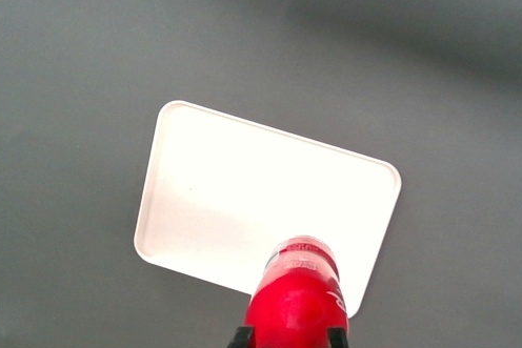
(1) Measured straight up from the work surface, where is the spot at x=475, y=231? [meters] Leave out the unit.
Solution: 0.000
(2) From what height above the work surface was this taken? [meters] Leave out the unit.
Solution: 0.612
